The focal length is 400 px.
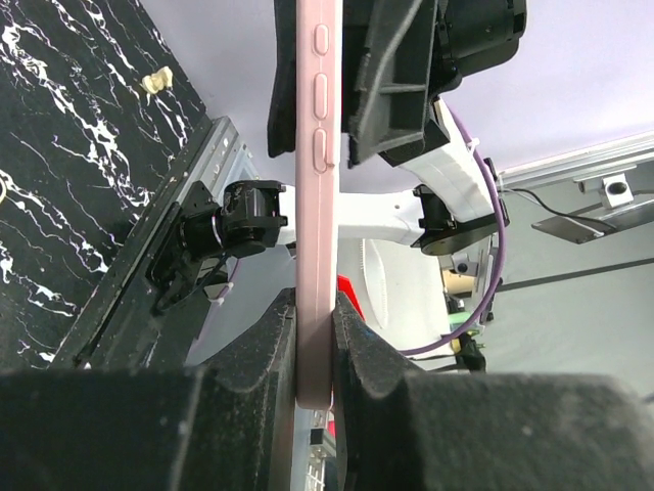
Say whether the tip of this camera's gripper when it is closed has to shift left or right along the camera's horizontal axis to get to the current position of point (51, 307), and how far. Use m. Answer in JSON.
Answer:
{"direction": "left", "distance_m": 0.240}

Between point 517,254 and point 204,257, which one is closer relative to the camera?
point 204,257

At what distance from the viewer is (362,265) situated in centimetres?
122.9

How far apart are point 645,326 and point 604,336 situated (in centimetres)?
22.9

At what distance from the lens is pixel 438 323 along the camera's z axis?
252.6 centimetres

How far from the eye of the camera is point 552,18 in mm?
568

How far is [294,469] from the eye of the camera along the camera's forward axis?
0.698 meters

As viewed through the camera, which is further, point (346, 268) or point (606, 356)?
point (606, 356)

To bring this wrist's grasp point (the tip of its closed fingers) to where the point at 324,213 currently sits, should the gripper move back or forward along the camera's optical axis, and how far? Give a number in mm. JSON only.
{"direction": "back", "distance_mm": 34}

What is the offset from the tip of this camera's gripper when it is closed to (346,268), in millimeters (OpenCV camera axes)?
(86, 42, 1088)

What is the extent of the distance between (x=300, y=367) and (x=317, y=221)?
1.71 inches

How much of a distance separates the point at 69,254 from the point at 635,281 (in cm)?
321.7

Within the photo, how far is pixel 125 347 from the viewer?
426 millimetres

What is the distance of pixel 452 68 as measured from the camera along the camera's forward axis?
0.923 ft

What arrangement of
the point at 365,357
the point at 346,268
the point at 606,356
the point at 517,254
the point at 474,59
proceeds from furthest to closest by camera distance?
the point at 517,254 > the point at 606,356 > the point at 346,268 > the point at 474,59 > the point at 365,357

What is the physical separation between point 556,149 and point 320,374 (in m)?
0.785

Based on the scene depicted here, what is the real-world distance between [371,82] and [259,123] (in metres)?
0.637

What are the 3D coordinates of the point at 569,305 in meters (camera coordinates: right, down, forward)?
(1.681, 0.379, 2.662)

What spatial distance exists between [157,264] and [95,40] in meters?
0.282

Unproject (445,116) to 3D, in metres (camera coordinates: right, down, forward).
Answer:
(0.112, -0.118, 0.356)

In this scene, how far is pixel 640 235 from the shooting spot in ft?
9.076

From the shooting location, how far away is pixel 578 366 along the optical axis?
2.421 metres

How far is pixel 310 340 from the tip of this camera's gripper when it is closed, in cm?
3.2

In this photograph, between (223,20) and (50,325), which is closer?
(50,325)

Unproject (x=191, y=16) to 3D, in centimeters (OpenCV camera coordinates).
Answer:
(-19.6, -35.6, 60.8)

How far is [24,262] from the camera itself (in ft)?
1.125

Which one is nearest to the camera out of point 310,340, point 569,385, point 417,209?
point 569,385
